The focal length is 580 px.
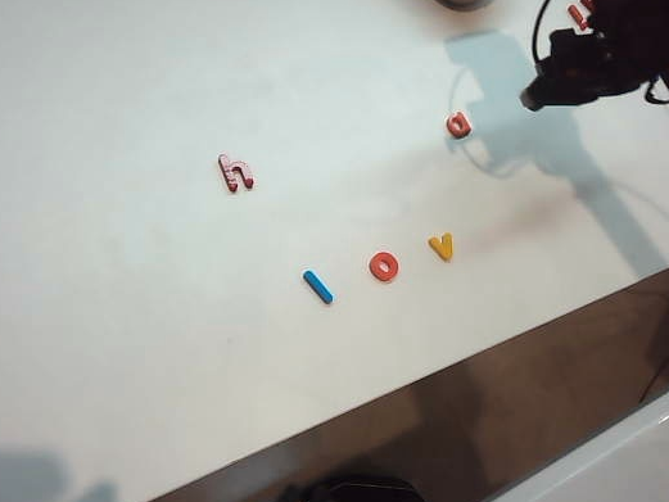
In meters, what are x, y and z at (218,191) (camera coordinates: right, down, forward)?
(-0.093, -0.047, 0.478)

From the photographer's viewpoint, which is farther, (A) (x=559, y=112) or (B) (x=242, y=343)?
(A) (x=559, y=112)

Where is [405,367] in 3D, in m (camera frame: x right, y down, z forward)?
(0.057, 0.095, 0.467)

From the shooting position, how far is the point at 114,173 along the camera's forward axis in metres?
0.460

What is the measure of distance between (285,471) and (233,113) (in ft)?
2.602

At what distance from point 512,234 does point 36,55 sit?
1.411 feet

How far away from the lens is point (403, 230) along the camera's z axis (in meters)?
0.514

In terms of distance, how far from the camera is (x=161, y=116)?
488 millimetres

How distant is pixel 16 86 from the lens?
463mm

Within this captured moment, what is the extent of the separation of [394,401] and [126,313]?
86.4 cm

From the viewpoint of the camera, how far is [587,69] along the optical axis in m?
0.448

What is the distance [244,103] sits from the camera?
1.689 feet

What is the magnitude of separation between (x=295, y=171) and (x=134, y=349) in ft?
0.644

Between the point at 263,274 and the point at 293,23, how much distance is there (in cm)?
25.2

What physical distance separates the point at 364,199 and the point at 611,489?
333mm

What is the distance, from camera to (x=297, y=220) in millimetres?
488

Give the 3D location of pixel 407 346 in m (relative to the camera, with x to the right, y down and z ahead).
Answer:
(0.060, 0.078, 0.475)

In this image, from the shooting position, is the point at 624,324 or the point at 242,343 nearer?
the point at 242,343

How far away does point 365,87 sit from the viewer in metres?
0.558

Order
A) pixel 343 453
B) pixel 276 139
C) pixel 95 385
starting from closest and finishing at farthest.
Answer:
pixel 95 385
pixel 276 139
pixel 343 453

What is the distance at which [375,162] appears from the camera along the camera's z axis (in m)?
0.532

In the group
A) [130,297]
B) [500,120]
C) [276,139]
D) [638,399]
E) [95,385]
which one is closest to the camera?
[95,385]

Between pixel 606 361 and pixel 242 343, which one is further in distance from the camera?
pixel 606 361
